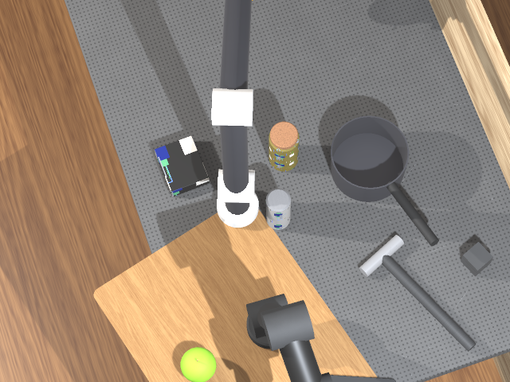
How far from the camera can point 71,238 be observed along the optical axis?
4443mm

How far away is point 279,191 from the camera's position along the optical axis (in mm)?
3430

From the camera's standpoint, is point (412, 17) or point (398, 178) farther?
point (412, 17)

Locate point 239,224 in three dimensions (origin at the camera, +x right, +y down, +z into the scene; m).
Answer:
(-0.034, 0.072, 3.517)

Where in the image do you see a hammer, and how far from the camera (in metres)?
[414, 289], 3.470 metres

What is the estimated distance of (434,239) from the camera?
3.40 m

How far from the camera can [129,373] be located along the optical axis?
4317 mm

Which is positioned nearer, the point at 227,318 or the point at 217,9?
the point at 227,318

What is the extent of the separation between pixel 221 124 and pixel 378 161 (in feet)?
2.04

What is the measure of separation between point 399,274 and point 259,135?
451 millimetres

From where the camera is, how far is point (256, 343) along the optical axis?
3.44 meters

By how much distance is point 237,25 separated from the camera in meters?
3.15

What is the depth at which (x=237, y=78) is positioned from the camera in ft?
10.11

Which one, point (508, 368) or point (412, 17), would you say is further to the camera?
point (508, 368)

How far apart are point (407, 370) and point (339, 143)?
0.53 m

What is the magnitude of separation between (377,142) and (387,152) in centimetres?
3.2

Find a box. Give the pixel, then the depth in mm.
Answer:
(182, 165), 3557 mm

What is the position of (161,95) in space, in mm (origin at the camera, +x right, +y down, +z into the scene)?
(-212, -217, 3652)

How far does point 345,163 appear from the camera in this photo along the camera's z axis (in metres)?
3.59
